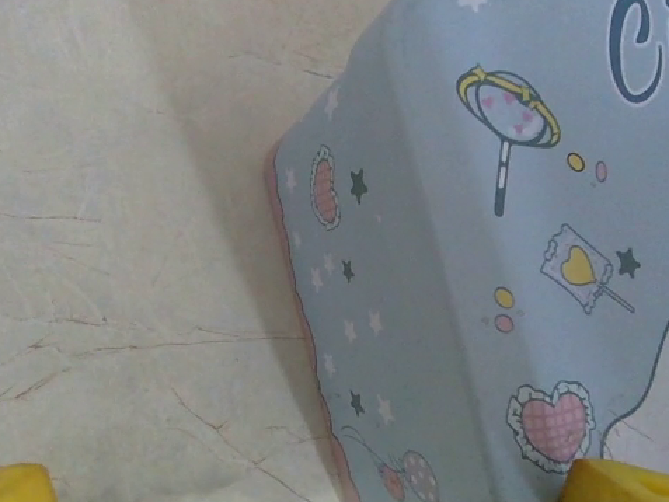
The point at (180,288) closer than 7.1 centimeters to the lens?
no

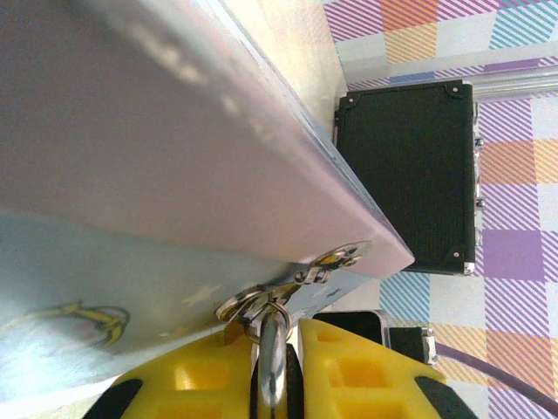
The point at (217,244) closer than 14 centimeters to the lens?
yes

